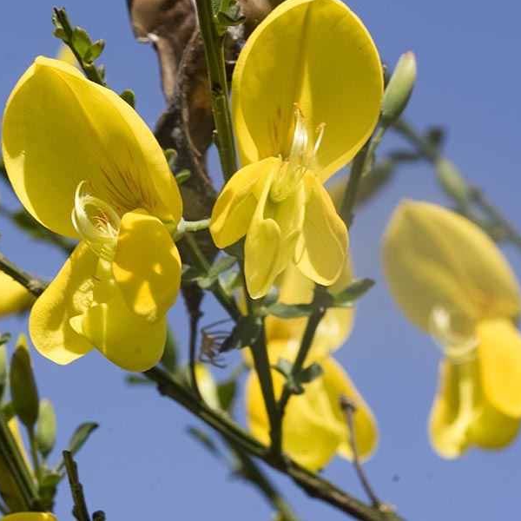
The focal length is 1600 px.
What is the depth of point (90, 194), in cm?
13.5
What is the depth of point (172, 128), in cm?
14.2
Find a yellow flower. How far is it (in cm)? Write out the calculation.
Position in the image: (95, 209)
Endpoints: (56, 60), (130, 369)
Span in pixels = √((130 − 56)² + (369 − 60)²) = 318 px
Real span ≈ 2.6 cm
Distance = focal length × real span / span in pixels = 1600 × 2.6 / 318 = 13.1 cm
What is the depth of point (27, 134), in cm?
13.3
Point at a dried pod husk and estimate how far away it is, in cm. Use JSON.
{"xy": [158, 9], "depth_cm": 15.1}
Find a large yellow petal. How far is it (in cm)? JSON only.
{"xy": [308, 79], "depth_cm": 13.0}
